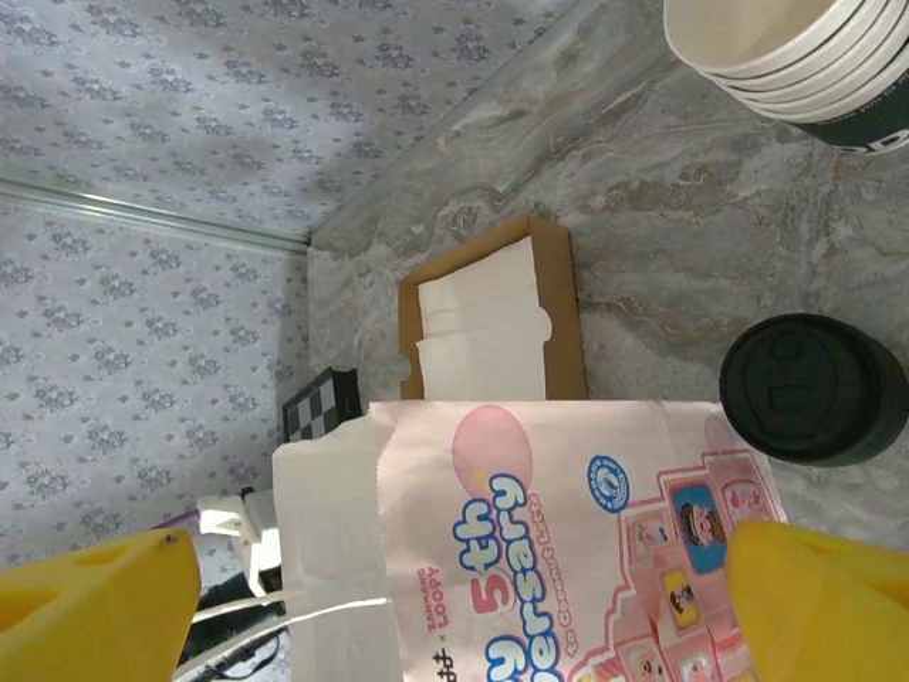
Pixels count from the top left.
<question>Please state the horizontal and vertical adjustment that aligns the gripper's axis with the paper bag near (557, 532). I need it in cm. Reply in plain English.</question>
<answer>Shift 4.3 cm right and 10.5 cm down.</answer>
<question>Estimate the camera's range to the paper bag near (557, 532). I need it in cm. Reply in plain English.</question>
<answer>Its depth is about 24.0 cm.</answer>
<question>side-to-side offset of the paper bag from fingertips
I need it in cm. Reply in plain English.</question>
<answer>Probably 4.3 cm right.</answer>
